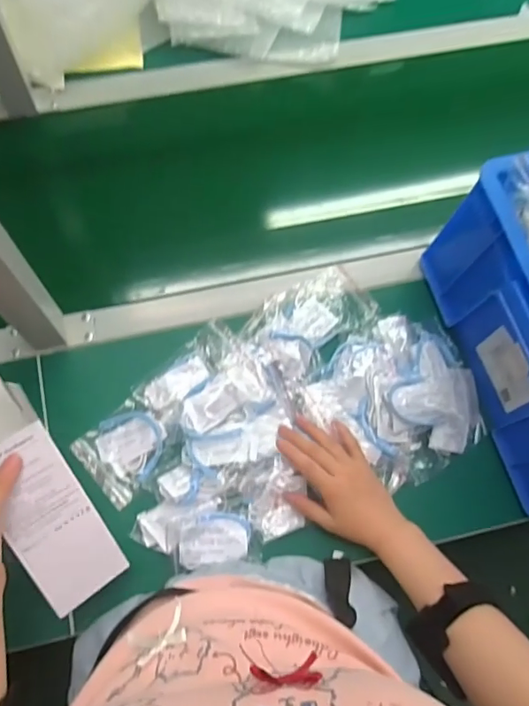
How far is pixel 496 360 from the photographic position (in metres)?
0.56

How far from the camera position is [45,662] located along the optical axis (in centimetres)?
45.1

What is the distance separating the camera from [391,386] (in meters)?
0.54

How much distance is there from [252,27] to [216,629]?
743 millimetres

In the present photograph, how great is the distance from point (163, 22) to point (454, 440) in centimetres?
65.4

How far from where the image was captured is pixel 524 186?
0.47 metres

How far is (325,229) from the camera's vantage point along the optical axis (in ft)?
3.48

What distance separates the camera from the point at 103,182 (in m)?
0.96

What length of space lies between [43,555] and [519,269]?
0.49m

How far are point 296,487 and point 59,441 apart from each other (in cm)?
26.2

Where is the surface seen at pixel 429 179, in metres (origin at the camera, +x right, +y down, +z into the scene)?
(0.290, -0.307, 0.920)

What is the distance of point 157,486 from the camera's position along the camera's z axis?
0.51m

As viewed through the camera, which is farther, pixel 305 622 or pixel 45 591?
pixel 45 591

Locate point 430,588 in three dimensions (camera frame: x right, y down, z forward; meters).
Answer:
(0.145, 0.207, 0.440)

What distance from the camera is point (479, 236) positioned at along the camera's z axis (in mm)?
519

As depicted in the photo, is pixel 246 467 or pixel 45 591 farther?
pixel 246 467

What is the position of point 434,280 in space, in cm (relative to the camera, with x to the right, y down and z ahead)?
(20.2, -8.6, 61.4)

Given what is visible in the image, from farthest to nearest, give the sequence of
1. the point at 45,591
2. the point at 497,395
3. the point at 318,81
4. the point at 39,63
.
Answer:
the point at 318,81
the point at 39,63
the point at 497,395
the point at 45,591

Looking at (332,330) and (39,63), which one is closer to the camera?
(332,330)

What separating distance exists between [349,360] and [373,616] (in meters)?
0.26

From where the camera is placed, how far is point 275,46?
71.6cm

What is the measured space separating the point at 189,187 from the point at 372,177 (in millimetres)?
364

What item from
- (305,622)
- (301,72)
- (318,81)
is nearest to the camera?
(305,622)
